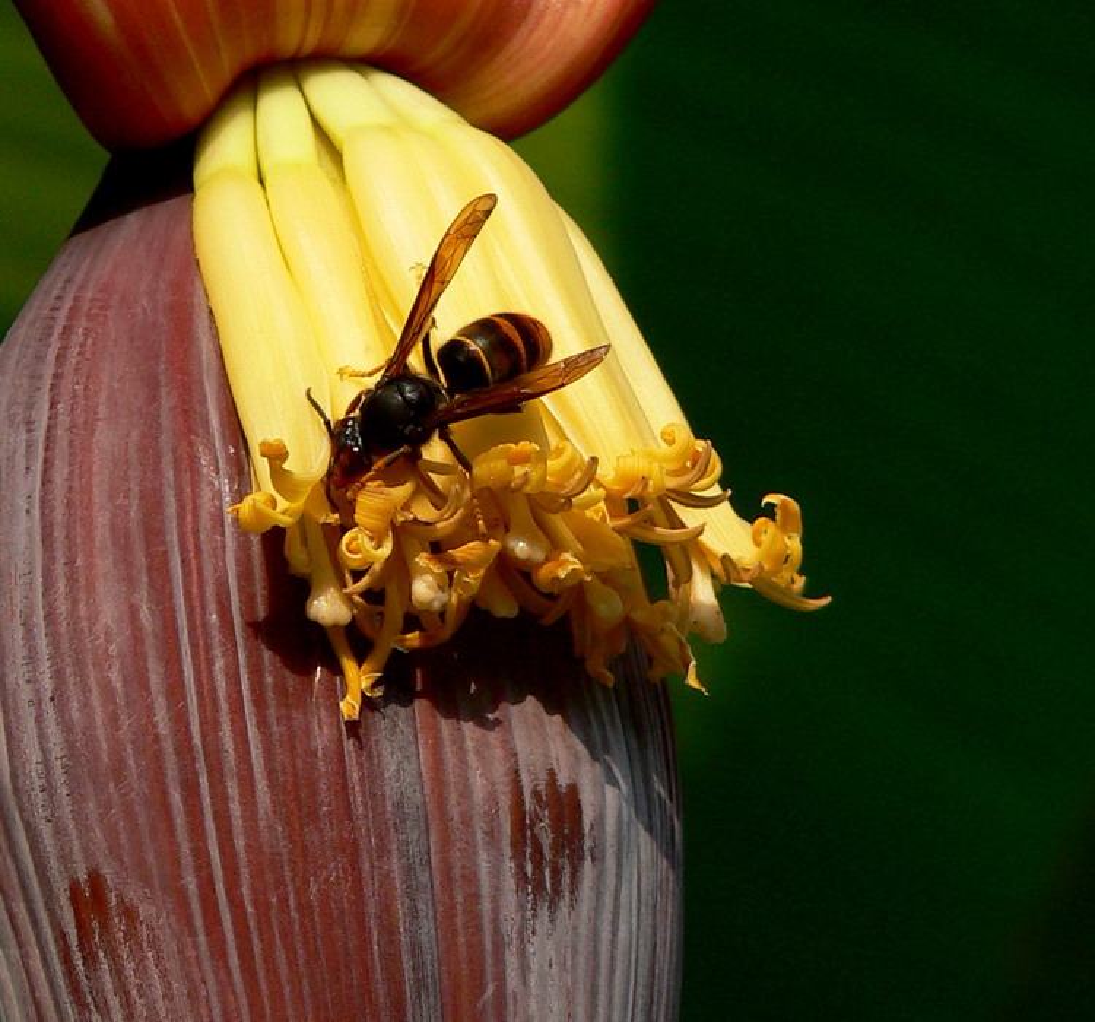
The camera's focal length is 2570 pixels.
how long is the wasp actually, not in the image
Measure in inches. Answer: 0.8 inches
